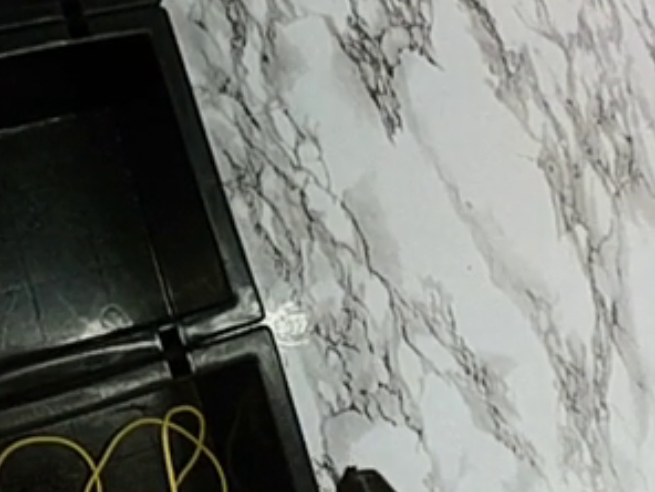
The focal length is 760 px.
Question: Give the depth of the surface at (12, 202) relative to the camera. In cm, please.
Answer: about 30.0 centimeters

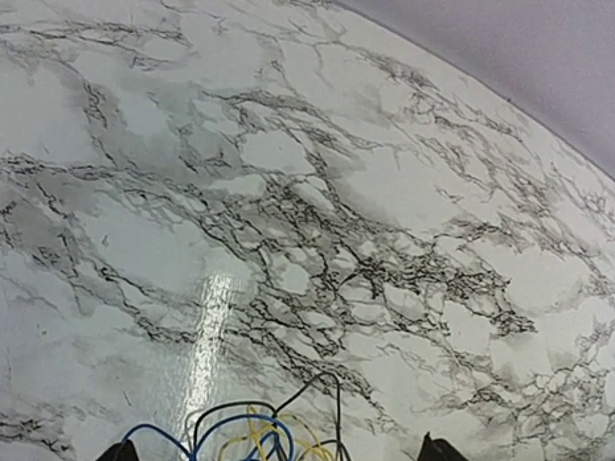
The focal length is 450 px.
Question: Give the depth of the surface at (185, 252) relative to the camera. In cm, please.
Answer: about 26.5 centimeters

